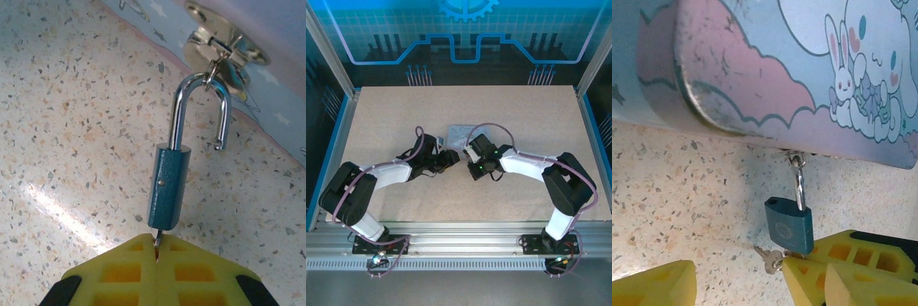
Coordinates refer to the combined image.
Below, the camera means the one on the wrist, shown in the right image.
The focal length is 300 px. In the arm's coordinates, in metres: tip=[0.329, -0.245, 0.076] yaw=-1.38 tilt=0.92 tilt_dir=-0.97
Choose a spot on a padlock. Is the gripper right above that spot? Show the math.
Padlock: at (789, 225)
Going straight down, the gripper lands at: (651, 229)
Error right in the picture ≈ 0.050 m
Error up in the picture ≈ -0.001 m
Picture right, in the arm's axes = (cos(yaw), sin(yaw)) = (cos(-1.38), sin(-1.38)) = (0.190, -0.982)
Picture up, in the arm's axes = (-sin(yaw), cos(yaw)) = (0.982, 0.190)
Move = error right × picture right + error up × picture up = 0.050 × (0.190, -0.982) + (-0.001) × (0.982, 0.190) = (0.009, -0.049) m
Goal = tip + move = (0.329, -0.245) + (0.009, -0.049) = (0.338, -0.294) m
Length of the move = √(0.009² + (-0.049)²) = 0.050 m
Lined up (within 0.02 m)? 0.050 ≥ 0.02, so no
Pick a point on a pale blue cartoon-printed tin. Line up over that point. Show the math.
Pale blue cartoon-printed tin: at (818, 53)
Going straight down, the gripper lands at: (651, 229)
Error right in the picture ≈ 0.014 m
Error up in the picture ≈ 0.068 m
Picture right, in the arm's axes = (cos(yaw), sin(yaw)) = (cos(-1.38), sin(-1.38)) = (0.190, -0.982)
Picture up, in the arm's axes = (-sin(yaw), cos(yaw)) = (0.982, 0.190)
Move = error right × picture right + error up × picture up = 0.014 × (0.190, -0.982) + 0.068 × (0.982, 0.190) = (0.069, -0.001) m
Goal = tip + move = (0.329, -0.245) + (0.069, -0.001) = (0.398, -0.246) m
Length of the move = √(0.069² + (-0.001)²) = 0.069 m
Lined up to begin with (within 0.02 m)? 0.069 ≥ 0.02, so no
